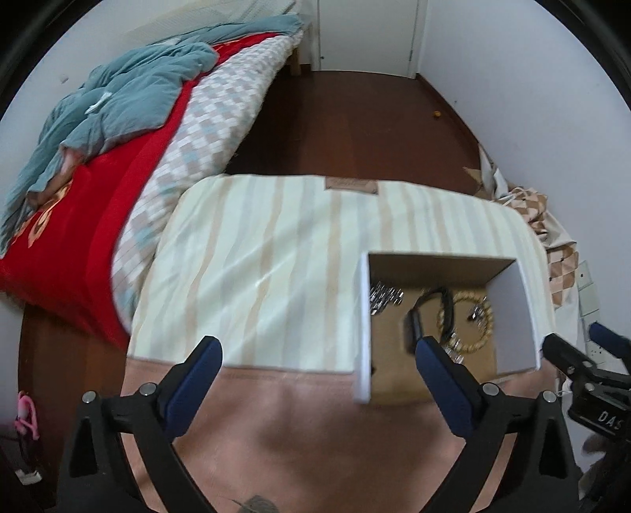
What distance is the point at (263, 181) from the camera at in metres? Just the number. 0.331
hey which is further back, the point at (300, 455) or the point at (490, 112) point at (490, 112)
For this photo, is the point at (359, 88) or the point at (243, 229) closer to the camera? point at (243, 229)
